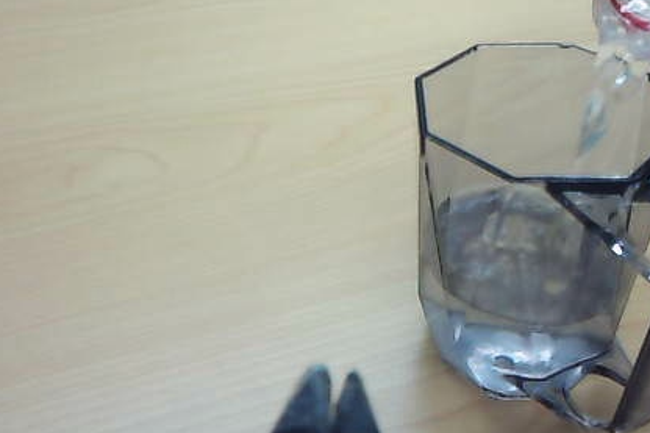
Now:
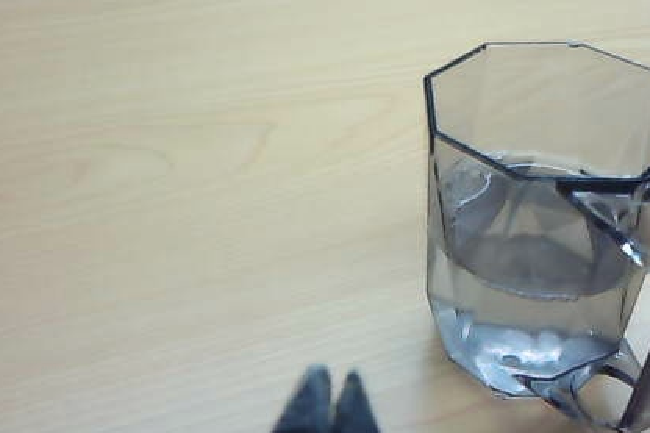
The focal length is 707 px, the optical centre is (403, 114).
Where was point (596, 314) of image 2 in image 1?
[587, 315]
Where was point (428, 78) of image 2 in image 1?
[419, 80]
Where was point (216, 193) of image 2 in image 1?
[210, 195]
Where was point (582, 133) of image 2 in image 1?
[573, 135]
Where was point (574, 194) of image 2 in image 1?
[564, 195]
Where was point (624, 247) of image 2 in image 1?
[613, 248]
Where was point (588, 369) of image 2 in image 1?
[580, 369]
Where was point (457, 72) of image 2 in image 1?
[447, 73]
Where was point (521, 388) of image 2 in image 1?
[512, 388]
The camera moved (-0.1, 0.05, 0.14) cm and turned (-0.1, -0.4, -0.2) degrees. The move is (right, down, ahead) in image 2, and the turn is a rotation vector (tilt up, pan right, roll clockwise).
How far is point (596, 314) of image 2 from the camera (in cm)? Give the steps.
Same point in image 1: (587, 315)
Lens distortion: small
Without the rotation = (587, 315) rotated by (0.1, 0.4, 0.2) degrees = (591, 315)
Parallax in x = 591 - 596 = -5 px, too small to triangulate
Depth ≈ 21.4 cm
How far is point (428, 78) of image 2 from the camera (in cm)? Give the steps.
Same point in image 1: (419, 80)
Lens distortion: small
Without the rotation = (419, 80) rotated by (0.1, 0.4, 0.2) degrees = (424, 79)
Parallax in x = 424 - 428 = -4 px, too small to triangulate
Depth ≈ 22.2 cm
